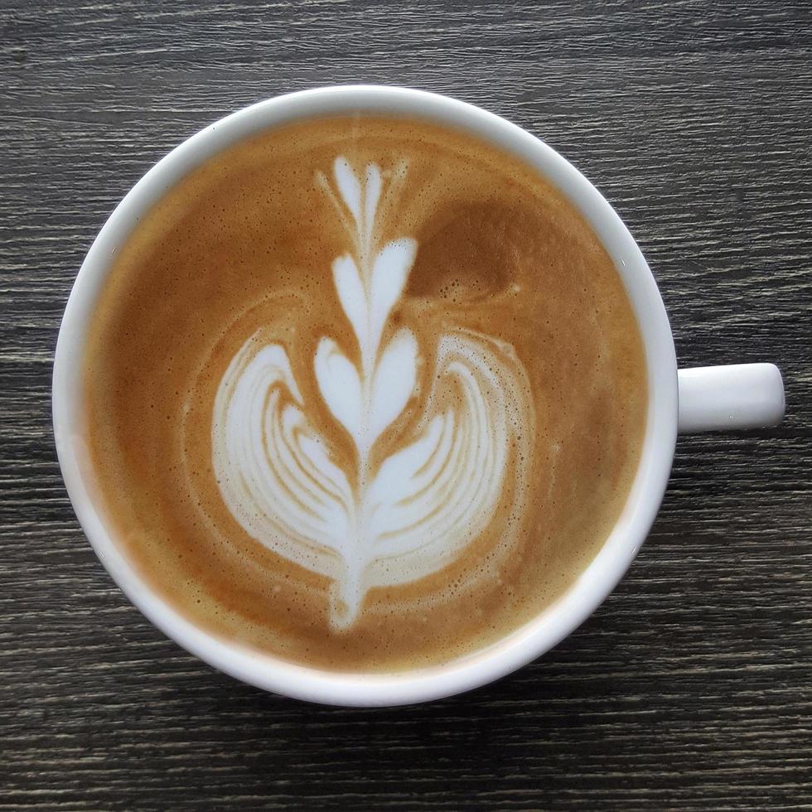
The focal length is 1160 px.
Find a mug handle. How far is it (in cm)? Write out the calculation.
Location: (730, 397)
Edges: (679, 402), (783, 392)
Size in the image = sqrt((783 - 679)^2 + (402 - 392)^2) = 104 px
Real size ≈ 1.8 cm
Depth = focal length * real size / size in the image = 1160 * 1.8 / 104 = 20.1 cm
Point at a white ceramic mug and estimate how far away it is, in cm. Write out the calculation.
Location: (645, 494)
Edges: (58, 369), (774, 424)
Size in the image = sqrt((774 - 58)^2 + (424 - 369)^2) = 718 px
Real size ≈ 12.3 cm
Depth = focal length * real size / size in the image = 1160 * 12.3 / 718 = 19.9 cm
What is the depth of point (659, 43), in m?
0.23
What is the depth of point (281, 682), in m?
0.20
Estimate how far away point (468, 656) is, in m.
0.20
